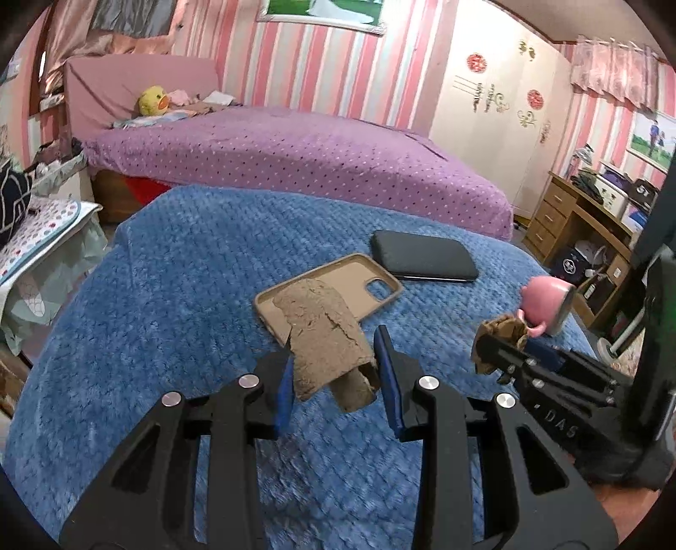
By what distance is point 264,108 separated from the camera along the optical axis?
191.6 cm

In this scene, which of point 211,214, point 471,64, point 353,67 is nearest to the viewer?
point 211,214

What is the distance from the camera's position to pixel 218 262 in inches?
10.16

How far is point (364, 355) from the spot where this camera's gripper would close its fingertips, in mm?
33

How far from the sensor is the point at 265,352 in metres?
0.194

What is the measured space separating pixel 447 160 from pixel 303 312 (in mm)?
1363

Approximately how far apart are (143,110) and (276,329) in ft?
5.833

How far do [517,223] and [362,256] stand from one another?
282.1cm

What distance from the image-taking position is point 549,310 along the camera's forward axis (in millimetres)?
246

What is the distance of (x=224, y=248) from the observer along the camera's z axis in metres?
0.274

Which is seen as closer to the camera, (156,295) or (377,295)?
(156,295)

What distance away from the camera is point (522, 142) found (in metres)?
1.874

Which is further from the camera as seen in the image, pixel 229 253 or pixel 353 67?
pixel 353 67

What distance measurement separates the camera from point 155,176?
825 millimetres

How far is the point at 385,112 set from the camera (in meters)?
2.345

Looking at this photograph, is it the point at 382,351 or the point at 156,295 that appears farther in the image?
the point at 156,295

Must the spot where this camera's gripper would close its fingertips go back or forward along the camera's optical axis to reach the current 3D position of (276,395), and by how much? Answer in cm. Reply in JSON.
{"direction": "back", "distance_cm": 5.9}

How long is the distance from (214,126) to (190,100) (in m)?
1.038

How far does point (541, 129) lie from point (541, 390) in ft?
9.757

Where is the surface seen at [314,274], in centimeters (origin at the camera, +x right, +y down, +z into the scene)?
(-2.5, 0.5, 27.2)

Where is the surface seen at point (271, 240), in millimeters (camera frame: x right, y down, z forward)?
(-78, -34, 300)

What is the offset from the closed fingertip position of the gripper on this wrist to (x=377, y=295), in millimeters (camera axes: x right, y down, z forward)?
(43, -8, 145)

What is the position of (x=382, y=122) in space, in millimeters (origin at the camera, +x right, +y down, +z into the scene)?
(465, -1551, 2415)

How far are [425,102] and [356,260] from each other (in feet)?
8.240

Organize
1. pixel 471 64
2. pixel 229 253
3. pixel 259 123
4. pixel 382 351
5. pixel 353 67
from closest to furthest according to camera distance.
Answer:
pixel 382 351 → pixel 229 253 → pixel 259 123 → pixel 471 64 → pixel 353 67

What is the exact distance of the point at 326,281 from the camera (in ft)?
0.892

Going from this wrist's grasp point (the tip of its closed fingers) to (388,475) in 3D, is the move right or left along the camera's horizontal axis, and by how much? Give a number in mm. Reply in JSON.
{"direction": "right", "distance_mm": 35}
